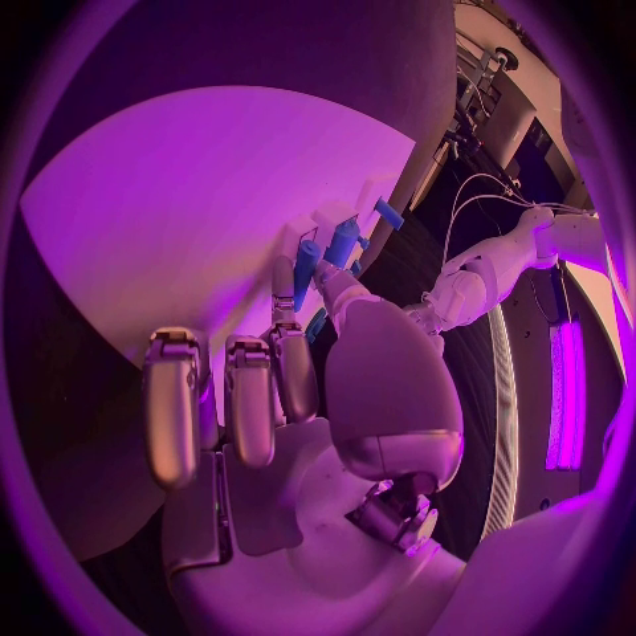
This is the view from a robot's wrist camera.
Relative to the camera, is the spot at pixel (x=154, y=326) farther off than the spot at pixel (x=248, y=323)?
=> No
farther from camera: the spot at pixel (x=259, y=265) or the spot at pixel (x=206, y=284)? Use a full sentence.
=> Between the spot at pixel (x=259, y=265) and the spot at pixel (x=206, y=284), the one lying at greater depth is the spot at pixel (x=259, y=265).
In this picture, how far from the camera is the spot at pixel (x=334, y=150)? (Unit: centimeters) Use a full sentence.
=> The distance from the camera to the spot at pixel (x=334, y=150) comes out to 10.2 cm.
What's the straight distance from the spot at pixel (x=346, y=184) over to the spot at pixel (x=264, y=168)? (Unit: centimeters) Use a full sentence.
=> distance from the spot at pixel (x=346, y=184) to the spot at pixel (x=264, y=168) is roughly 9.6 cm
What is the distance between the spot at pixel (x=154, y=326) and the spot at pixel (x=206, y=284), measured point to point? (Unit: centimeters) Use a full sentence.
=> The straight-line distance between the spot at pixel (x=154, y=326) and the spot at pixel (x=206, y=284) is 3.3 cm.
